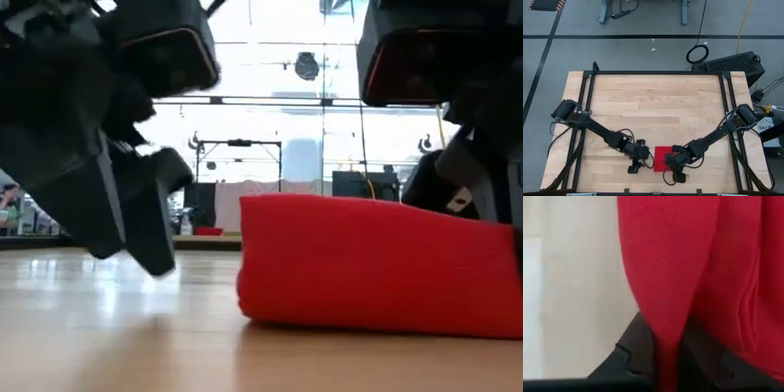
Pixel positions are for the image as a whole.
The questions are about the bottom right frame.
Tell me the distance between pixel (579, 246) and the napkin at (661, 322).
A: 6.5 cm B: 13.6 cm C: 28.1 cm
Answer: A
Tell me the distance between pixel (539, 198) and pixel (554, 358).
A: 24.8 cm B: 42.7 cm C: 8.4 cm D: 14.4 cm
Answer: C
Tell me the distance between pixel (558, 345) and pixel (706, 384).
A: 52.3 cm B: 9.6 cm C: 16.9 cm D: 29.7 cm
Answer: B
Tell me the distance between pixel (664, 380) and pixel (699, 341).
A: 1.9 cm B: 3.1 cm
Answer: A
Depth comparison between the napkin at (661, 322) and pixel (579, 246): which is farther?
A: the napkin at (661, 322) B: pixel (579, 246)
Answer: B
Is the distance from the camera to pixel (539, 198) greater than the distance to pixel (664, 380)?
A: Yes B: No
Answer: A
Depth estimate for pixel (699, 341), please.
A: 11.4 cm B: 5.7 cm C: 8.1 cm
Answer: C
